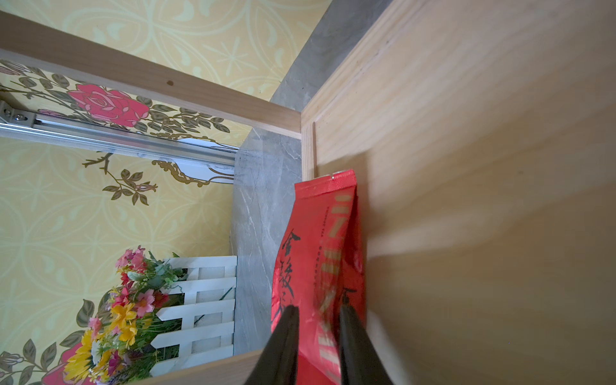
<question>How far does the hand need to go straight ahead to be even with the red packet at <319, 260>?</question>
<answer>0.8 inches.</answer>
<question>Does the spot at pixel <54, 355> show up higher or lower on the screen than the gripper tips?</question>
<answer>Lower.</answer>
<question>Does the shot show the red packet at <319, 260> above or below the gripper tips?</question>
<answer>Above.</answer>
